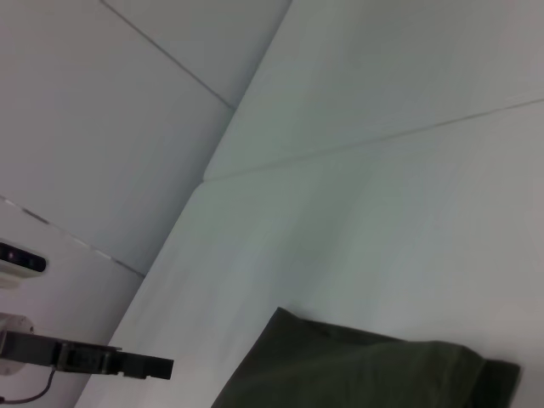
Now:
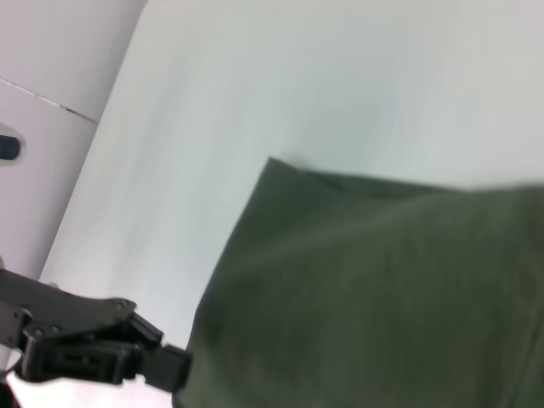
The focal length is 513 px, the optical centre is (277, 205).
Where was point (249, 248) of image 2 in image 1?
[256, 379]
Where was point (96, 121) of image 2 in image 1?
[143, 275]
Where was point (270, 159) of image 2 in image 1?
[279, 309]
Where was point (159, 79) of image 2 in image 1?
[198, 242]
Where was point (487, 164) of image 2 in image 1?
[423, 318]
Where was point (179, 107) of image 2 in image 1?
[212, 265]
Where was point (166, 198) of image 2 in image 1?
[193, 339]
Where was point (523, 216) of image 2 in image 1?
[442, 355]
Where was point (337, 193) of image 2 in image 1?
[324, 336]
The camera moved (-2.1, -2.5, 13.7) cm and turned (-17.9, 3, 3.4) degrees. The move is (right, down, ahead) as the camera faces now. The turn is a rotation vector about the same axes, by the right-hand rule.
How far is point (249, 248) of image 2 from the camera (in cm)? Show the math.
Same point in image 1: (256, 379)
Lens distortion: small
Without the rotation = (256, 379) rotated by (17.9, -3, -3.4) degrees = (236, 214)
Shift in y = 214 - 248 = -34 px
Pixels from centre = 214 - 205 = 9 px
Depth = (focal length * move down - pixels from centre * move ahead) / shift = (513 * (-2.5) - 9 * 13.7) / (-34) = (-1282.5 - 123.3) / (-34) = -1405.8 / (-34) = 41.3 cm
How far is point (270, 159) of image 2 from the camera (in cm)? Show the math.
Same point in image 1: (279, 309)
Lens distortion: small
Without the rotation = (279, 309) rotated by (17.9, -3, -3.4) degrees = (253, 148)
Shift in x = 253 - 270 = -17 px
Pixels from centre = 253 - 277 = -24 px
Depth = (focal length * move right - pixels from centre * move ahead) / shift = (513 * (-2.1) - (-24) * 13.7) / (-17) = (-1077.3 - (-328.8)) / (-17) = -748.5 / (-17) = 44.0 cm
